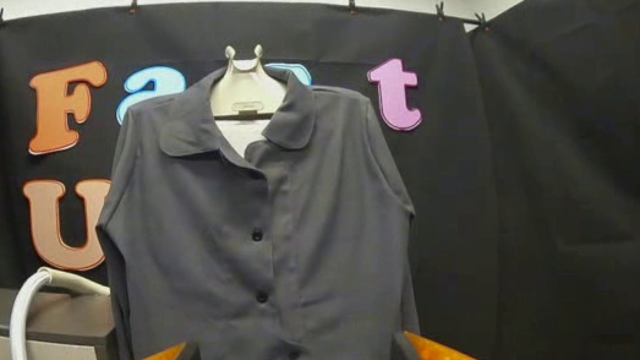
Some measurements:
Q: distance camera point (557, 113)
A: The depth is 49.9 inches.
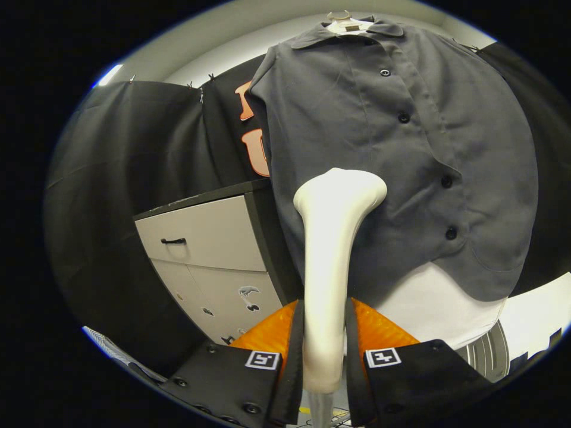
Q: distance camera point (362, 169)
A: The depth is 8.8 inches.
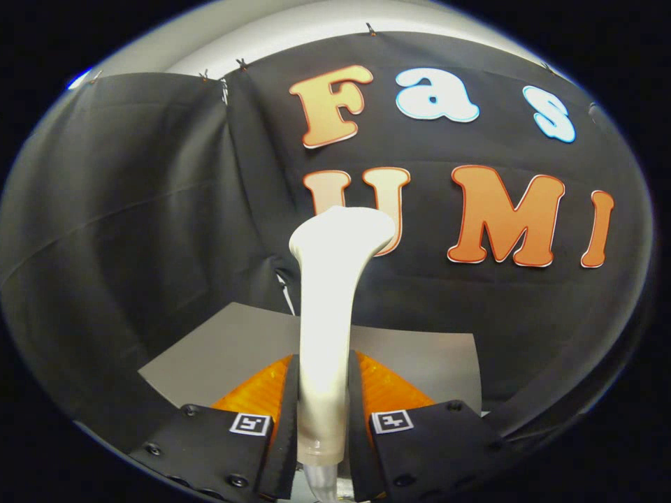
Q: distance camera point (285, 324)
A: The depth is 17.2 inches.
